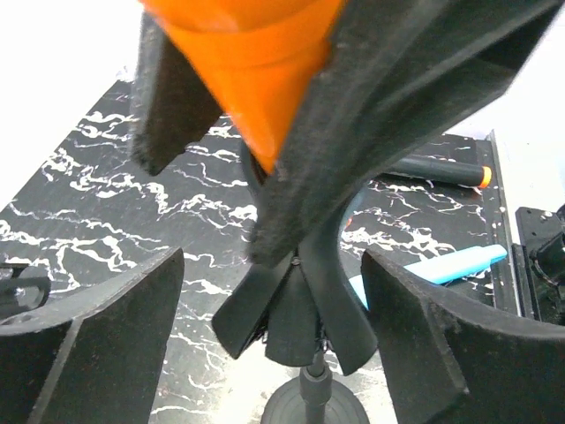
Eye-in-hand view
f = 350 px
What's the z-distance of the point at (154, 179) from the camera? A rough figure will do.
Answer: 55 centimeters
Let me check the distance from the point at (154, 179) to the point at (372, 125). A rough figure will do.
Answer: 52 centimeters
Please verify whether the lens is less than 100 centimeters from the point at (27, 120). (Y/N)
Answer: Y
